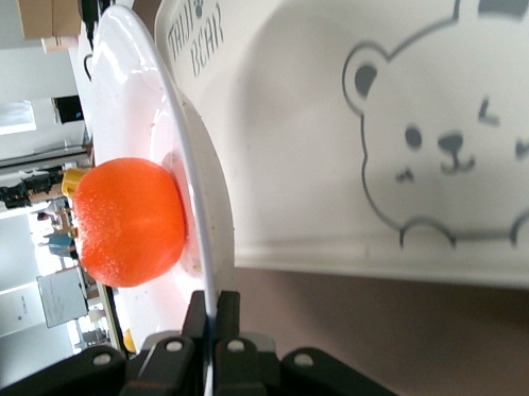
**Question:** How wide does the orange seen at (128,200) measure? In cm, please.
**Answer:** Best guess: 5.6 cm.

**Question:** Of the orange seen at (128,200) and the bear drawing, which has the smaller depth?
**Answer:** The bear drawing is nearer the lens.

**Question:** Camera distance of the plate seen at (143,117)? In cm, please.
**Answer:** About 25.5 cm.

